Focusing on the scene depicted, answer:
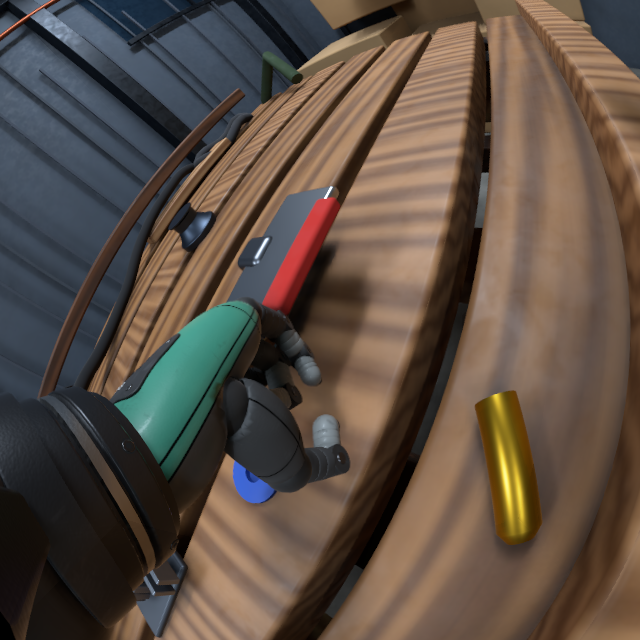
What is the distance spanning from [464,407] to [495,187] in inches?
7.69

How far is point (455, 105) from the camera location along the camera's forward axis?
30.2 centimetres

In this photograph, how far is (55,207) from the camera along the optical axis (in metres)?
1.11

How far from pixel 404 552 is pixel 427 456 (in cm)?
6.5

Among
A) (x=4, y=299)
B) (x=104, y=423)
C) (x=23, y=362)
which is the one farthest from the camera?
(x=23, y=362)

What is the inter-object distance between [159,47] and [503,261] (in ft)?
8.38

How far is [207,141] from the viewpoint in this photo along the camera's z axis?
5.770ft

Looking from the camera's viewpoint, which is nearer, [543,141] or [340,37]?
[543,141]

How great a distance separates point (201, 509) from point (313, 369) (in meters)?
0.25

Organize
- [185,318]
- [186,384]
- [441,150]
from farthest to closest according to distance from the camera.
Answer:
[185,318] > [441,150] > [186,384]

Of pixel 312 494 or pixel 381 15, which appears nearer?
pixel 312 494

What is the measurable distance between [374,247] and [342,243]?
41 mm

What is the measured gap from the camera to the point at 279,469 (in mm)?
102

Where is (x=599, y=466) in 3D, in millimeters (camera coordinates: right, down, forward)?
(154, 81, 94)

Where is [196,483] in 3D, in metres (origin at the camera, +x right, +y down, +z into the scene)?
(-0.035, 0.046, 0.069)

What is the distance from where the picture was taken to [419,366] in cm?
21.6

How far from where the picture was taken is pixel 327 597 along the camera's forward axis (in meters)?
0.18

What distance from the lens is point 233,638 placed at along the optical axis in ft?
0.47

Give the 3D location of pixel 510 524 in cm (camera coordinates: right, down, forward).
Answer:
(9.2, 9.8, 9.5)

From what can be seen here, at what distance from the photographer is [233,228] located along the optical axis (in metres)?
0.48

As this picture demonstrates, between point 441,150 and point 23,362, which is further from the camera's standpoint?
point 23,362

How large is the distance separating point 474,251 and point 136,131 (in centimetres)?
206.1

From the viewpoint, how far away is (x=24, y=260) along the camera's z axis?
102.3 cm
